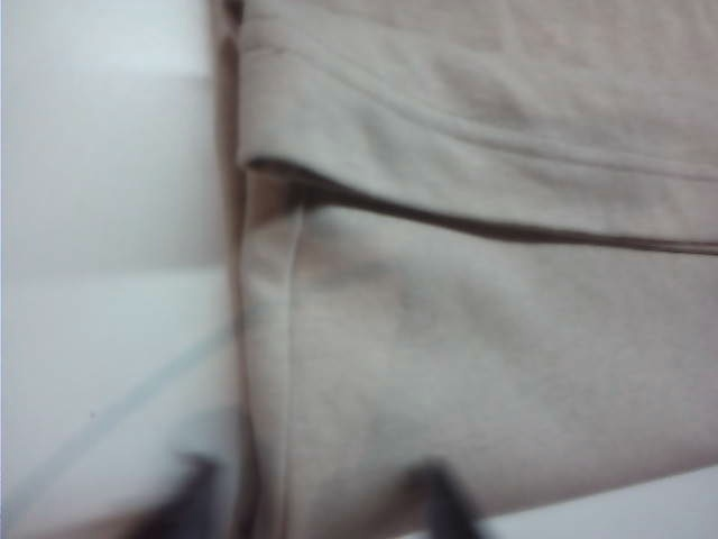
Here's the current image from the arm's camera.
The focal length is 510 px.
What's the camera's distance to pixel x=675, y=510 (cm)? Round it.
About 16 centimetres
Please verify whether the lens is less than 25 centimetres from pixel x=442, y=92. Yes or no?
Yes
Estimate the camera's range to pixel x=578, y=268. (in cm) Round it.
About 15 centimetres
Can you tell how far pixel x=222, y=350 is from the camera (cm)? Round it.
About 11 centimetres
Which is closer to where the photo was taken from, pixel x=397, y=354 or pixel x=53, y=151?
Pixel x=53, y=151
